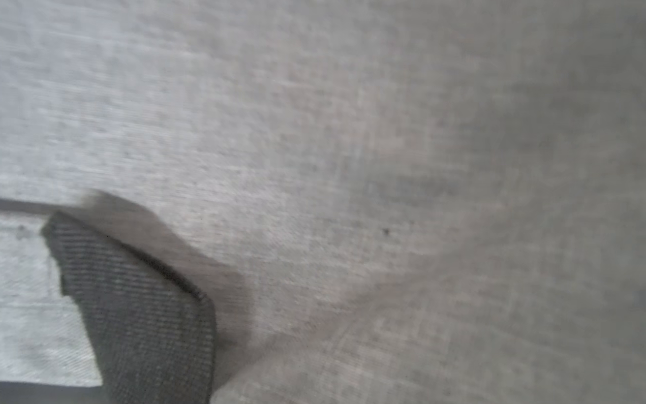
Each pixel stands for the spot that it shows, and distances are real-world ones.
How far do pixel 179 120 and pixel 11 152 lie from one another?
0.142 ft

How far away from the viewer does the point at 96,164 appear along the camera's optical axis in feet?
0.246

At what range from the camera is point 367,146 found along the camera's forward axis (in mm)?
87

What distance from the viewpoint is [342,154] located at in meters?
0.086

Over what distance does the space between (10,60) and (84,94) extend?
0.065 ft

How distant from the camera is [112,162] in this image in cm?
7.6

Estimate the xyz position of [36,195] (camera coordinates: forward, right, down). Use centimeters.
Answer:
(7.5, -7.3, -0.2)

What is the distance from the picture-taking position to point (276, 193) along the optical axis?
0.084 m

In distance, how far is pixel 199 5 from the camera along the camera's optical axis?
0.078 meters

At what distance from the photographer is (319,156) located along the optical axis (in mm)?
85

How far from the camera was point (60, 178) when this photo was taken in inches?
2.93

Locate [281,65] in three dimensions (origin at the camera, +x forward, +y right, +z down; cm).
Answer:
(8.2, -1.1, -3.0)

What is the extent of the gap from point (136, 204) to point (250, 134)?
33 mm

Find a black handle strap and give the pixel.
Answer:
(146, 312)
